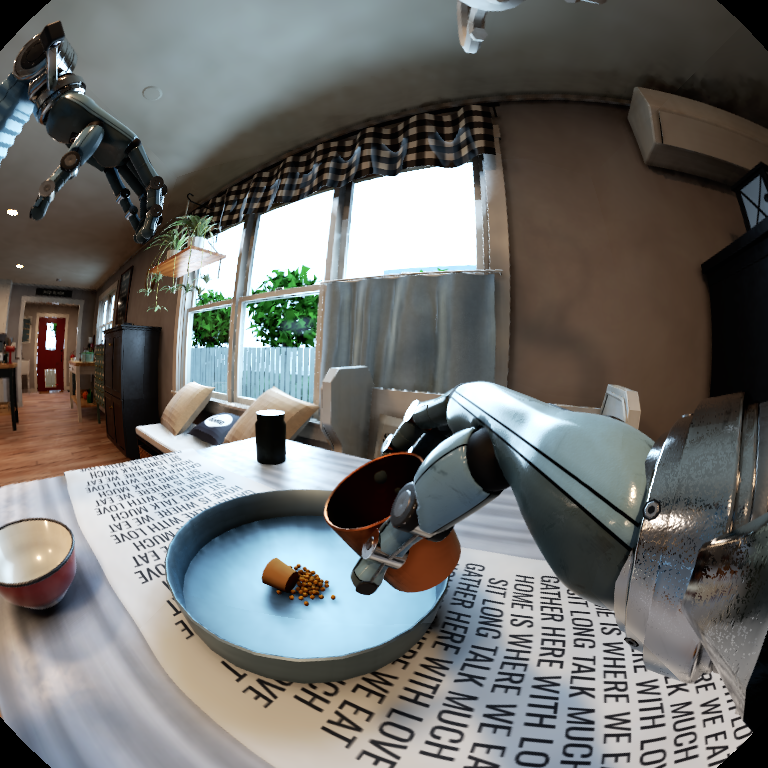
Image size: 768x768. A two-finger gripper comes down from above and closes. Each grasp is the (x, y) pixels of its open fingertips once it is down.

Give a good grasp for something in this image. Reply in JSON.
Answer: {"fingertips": [[276, 595], [299, 566]]}

